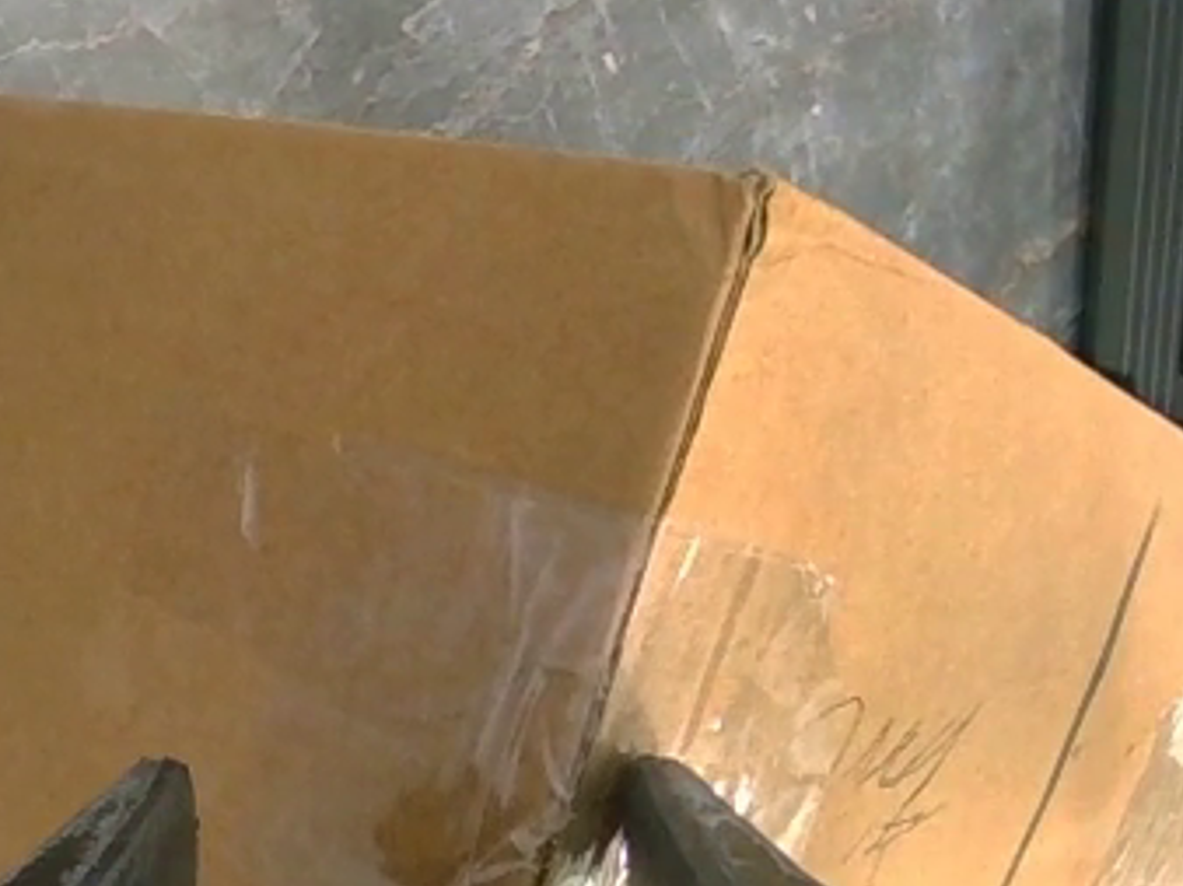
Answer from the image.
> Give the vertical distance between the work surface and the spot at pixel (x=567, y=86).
0.0 cm
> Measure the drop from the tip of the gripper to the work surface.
14.2 cm
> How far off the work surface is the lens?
24.3 cm
